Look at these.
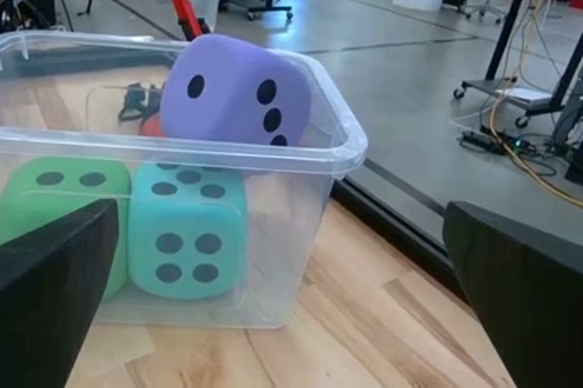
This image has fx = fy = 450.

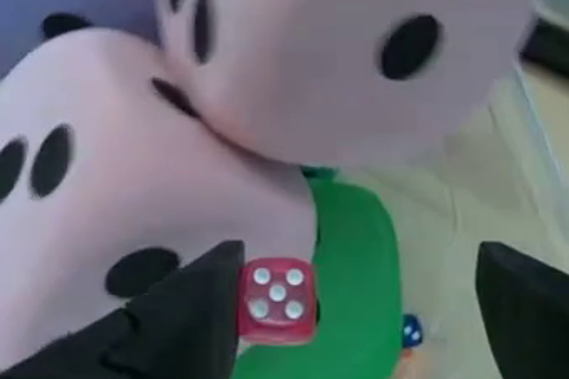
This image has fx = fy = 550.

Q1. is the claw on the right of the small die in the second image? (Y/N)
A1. Y

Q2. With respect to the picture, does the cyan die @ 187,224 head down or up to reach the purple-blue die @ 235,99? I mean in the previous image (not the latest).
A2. up

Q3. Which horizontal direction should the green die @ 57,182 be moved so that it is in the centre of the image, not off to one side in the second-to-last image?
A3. right

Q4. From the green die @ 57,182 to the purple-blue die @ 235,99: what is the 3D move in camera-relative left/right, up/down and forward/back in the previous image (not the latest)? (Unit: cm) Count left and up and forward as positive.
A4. -9.2, 4.8, 5.0

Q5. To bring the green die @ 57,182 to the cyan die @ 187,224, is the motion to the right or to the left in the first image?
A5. right

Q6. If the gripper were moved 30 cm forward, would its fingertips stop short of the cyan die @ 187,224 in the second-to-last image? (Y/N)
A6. N

